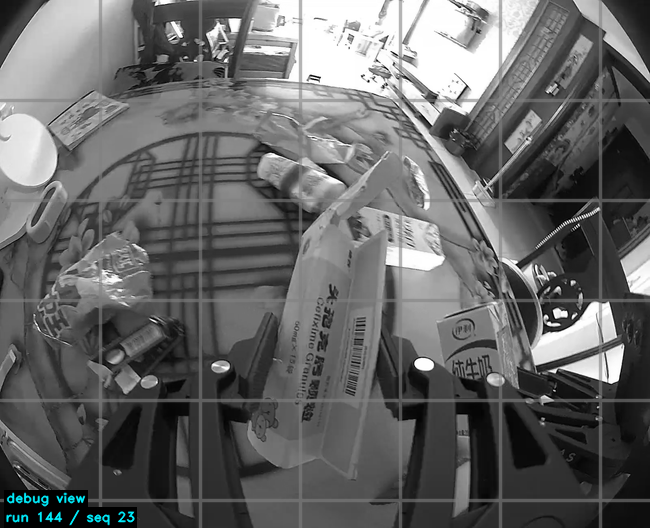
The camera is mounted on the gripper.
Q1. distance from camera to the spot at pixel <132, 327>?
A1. roughly 17.5 centimeters

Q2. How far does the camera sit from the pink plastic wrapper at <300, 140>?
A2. roughly 30.8 centimeters

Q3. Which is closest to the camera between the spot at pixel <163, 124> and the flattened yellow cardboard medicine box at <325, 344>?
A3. the flattened yellow cardboard medicine box at <325, 344>

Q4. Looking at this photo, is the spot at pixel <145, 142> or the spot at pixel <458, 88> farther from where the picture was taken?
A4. the spot at pixel <458, 88>

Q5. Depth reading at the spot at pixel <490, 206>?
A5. roughly 185.7 centimeters

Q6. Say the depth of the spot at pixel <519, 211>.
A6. roughly 209.0 centimeters

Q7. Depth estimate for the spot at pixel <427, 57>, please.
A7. roughly 240.0 centimeters

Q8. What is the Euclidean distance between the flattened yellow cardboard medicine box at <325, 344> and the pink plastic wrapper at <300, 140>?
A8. roughly 28.2 centimeters

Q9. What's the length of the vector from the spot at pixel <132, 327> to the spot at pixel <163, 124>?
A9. roughly 32.7 centimeters

